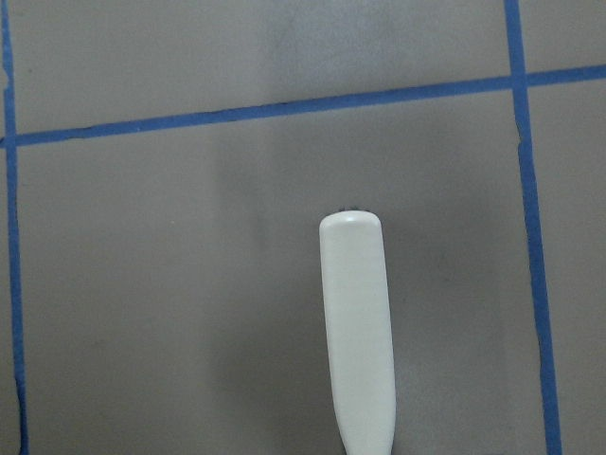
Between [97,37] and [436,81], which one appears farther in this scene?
[97,37]

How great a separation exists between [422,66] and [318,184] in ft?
0.378

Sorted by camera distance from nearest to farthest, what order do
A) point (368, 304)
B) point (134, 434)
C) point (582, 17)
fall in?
point (368, 304) < point (582, 17) < point (134, 434)

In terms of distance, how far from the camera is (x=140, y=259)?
0.346 m

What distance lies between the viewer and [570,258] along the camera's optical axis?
30.7 cm

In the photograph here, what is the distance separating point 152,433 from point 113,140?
0.765 feet

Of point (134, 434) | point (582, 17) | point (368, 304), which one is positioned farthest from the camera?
point (134, 434)

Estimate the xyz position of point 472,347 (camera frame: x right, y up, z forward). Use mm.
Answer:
(120, -87, 314)

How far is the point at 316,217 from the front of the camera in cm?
33.0

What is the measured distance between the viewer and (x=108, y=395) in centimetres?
34.6

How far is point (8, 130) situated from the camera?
1.192 ft

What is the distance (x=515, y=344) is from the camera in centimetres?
31.0

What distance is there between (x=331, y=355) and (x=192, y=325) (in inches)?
4.88

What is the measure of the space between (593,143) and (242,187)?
254mm

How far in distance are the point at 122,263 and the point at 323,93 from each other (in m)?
0.206

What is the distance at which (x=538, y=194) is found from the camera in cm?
31.1

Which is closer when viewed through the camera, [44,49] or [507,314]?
[507,314]

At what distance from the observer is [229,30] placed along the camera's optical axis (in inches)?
13.46

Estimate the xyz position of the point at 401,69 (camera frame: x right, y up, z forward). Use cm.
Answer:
(7.2, 11.6, 32.5)

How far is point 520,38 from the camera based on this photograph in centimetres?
31.5

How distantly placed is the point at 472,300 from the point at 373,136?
0.139m

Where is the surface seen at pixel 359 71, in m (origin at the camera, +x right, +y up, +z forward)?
(0.041, 0.116, 0.329)
